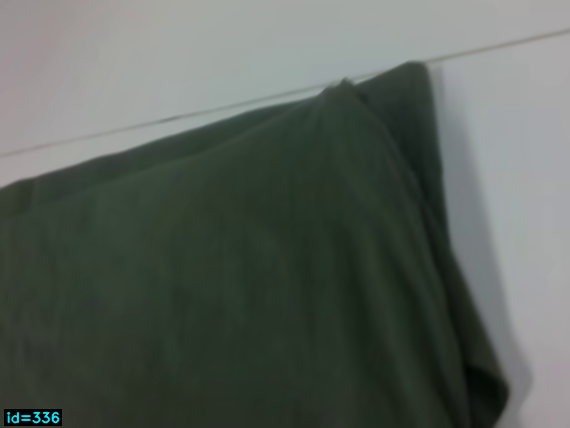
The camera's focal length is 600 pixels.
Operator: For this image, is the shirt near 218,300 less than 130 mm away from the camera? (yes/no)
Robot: No
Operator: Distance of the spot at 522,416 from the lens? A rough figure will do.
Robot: 226 mm
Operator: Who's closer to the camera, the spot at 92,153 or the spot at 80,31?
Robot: The spot at 92,153
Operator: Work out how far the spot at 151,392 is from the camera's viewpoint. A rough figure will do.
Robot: 291 mm
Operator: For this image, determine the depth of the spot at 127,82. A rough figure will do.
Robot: 431 mm
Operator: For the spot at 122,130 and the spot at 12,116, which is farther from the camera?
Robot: The spot at 12,116
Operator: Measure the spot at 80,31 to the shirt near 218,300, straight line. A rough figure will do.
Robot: 301 mm
